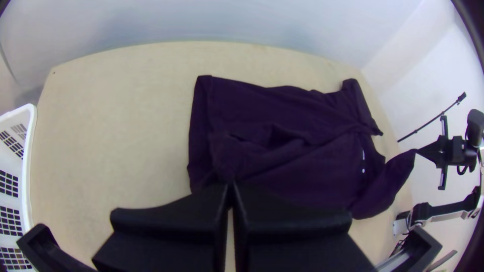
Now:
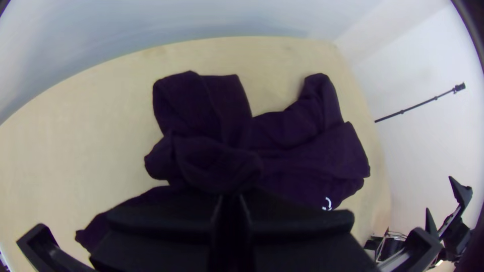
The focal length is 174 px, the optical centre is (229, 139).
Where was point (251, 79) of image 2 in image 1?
[313, 75]
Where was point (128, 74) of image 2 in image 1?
[246, 52]
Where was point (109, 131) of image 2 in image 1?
[238, 75]
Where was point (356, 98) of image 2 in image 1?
[375, 106]
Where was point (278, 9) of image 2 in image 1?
[321, 40]
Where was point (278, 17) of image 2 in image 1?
[320, 47]
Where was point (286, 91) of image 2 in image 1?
[332, 86]
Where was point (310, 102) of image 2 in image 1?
[347, 91]
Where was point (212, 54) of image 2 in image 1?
[290, 57]
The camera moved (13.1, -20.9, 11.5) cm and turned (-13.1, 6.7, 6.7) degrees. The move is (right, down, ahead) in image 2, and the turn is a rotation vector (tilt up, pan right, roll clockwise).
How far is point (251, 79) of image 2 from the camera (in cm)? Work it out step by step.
Same point in image 1: (313, 75)
Lens distortion: too large to triangulate
Estimated depth ≈ 31.1 cm
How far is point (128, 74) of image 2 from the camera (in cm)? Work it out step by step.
Same point in image 1: (246, 52)
Lens distortion: too large to triangulate
Estimated depth ≈ 23.6 cm
